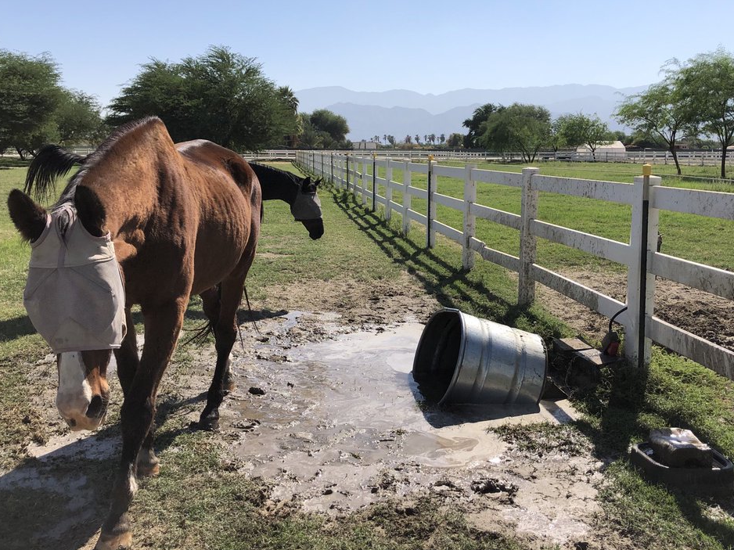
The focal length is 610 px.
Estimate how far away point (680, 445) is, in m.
3.043
